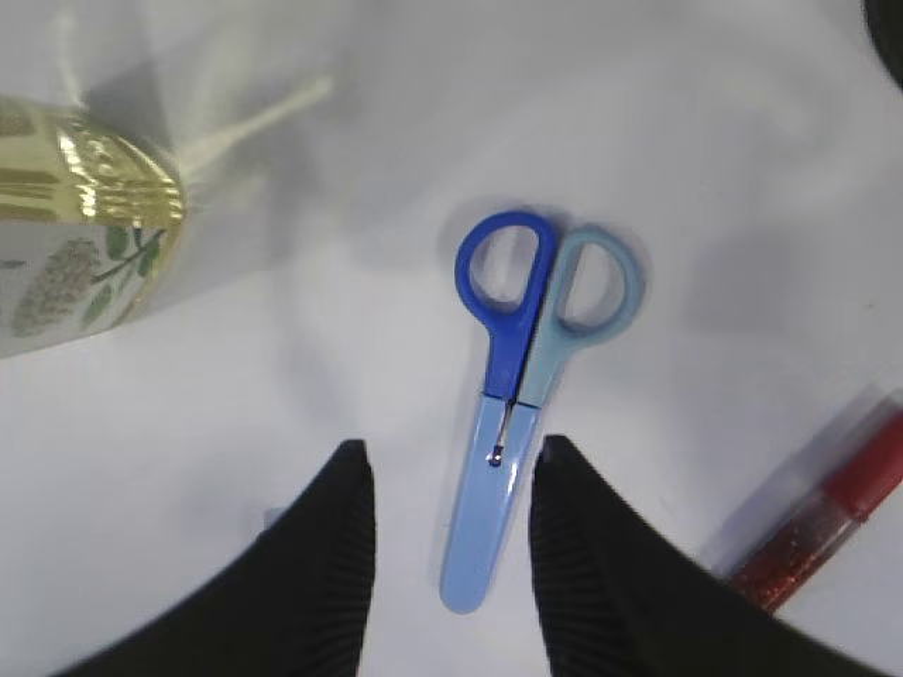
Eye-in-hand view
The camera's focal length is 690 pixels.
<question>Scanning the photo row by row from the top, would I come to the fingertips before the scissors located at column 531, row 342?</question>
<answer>No.</answer>
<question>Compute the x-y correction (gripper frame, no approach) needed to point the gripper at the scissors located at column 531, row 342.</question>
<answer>Right by 2.6 centimeters / down by 2.0 centimeters.</answer>
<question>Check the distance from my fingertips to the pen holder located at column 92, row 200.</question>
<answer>Approximately 11.5 centimeters.</answer>
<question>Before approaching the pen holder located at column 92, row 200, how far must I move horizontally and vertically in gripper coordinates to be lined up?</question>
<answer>Left by 8.7 centimeters / up by 2.7 centimeters.</answer>
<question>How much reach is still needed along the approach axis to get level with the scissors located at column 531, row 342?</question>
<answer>Approximately 8.4 centimeters.</answer>
